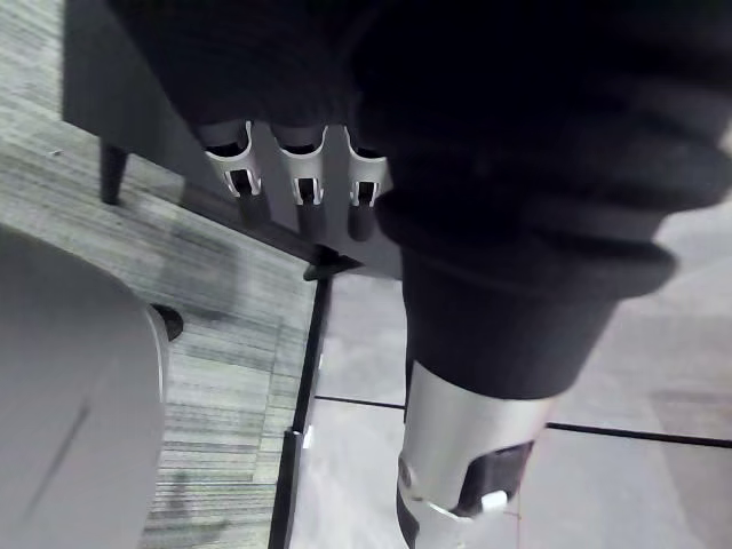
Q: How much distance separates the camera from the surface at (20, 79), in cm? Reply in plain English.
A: Looking through the camera, the surface at (20, 79) is about 50.7 cm away.
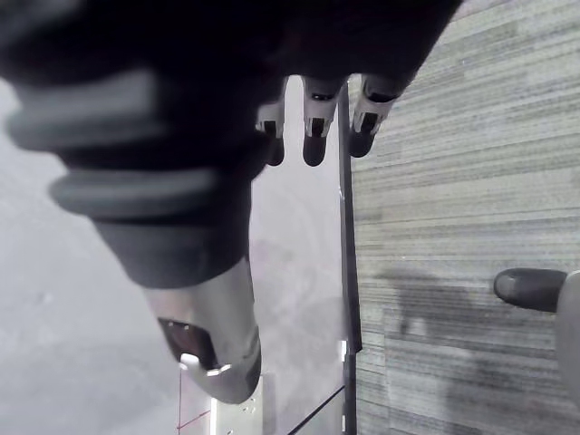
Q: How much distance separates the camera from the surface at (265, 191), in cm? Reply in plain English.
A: Looking through the camera, the surface at (265, 191) is about 40.0 cm away.
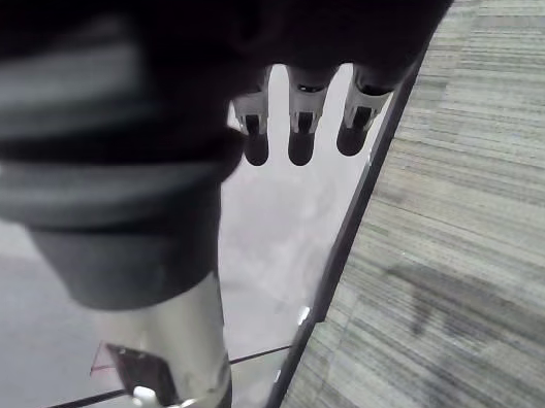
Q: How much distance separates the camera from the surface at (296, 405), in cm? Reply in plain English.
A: Looking through the camera, the surface at (296, 405) is about 66.3 cm away.
